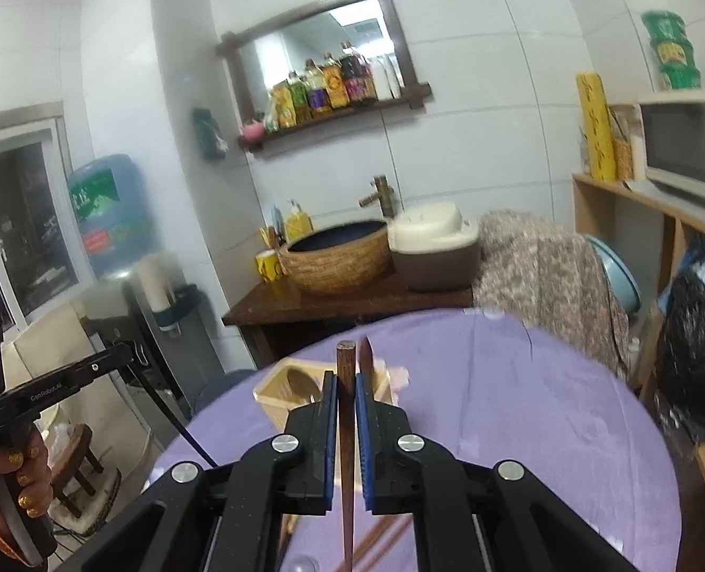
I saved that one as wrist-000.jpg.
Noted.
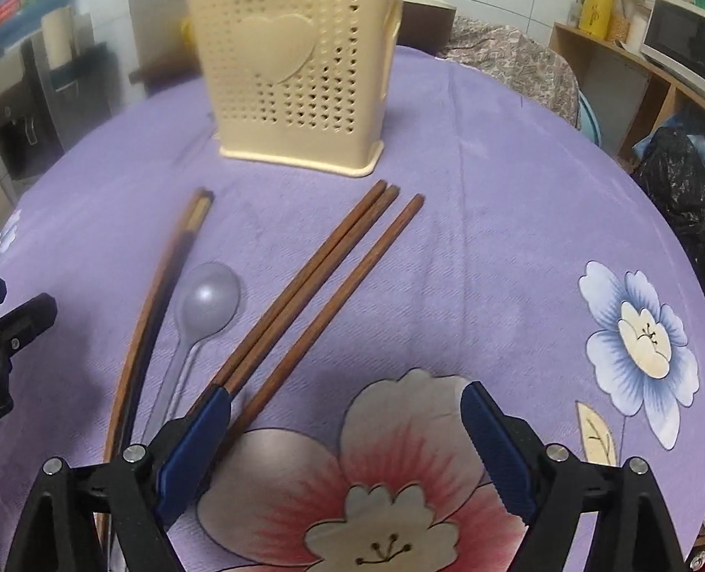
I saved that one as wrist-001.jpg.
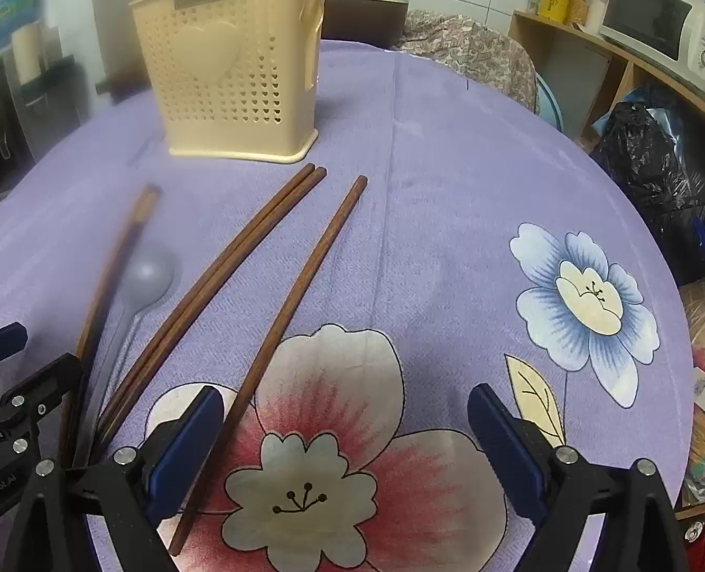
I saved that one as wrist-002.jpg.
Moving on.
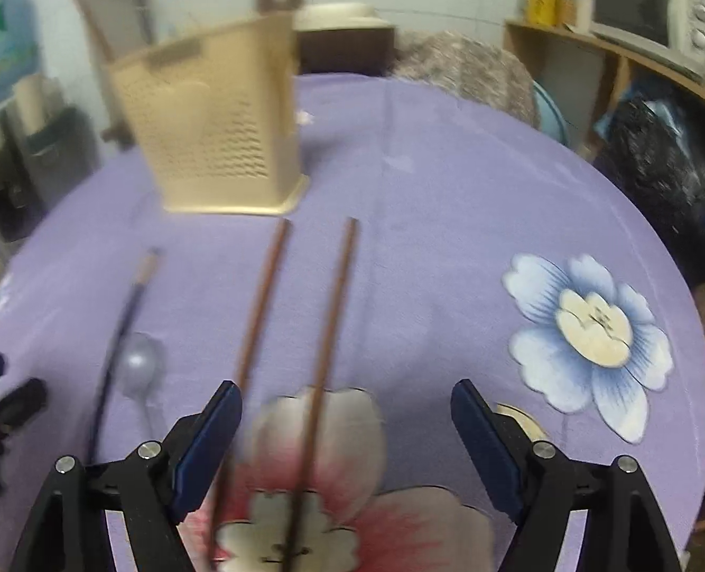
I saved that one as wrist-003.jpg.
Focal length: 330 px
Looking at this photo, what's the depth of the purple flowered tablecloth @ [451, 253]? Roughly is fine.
Estimated at 21 centimeters.
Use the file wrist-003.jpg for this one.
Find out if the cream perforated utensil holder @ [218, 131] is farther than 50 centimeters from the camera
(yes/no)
No
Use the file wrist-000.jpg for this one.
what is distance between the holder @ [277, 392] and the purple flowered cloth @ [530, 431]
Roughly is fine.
My estimate is 33 centimeters.
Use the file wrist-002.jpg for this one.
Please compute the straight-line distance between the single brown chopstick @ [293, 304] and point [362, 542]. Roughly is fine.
About 12 centimeters apart.
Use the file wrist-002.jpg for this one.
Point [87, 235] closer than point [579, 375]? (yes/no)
No
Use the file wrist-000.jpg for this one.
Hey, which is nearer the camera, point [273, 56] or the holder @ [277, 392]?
It's the holder @ [277, 392].
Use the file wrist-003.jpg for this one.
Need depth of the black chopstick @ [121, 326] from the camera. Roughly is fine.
Looks like 18 centimeters.
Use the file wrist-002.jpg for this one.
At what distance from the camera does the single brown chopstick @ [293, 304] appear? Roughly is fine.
The camera is 16 centimeters from the single brown chopstick @ [293, 304].
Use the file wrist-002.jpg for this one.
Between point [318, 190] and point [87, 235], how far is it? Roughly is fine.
Around 18 centimeters.
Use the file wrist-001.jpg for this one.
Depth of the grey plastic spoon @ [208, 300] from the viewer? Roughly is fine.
The camera is 15 centimeters from the grey plastic spoon @ [208, 300].
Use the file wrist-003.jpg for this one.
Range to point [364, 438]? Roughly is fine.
The depth is 14 centimeters.
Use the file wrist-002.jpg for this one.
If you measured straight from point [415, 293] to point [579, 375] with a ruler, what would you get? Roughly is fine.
The distance is about 11 centimeters.
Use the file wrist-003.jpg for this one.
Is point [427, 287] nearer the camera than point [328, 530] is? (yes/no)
No
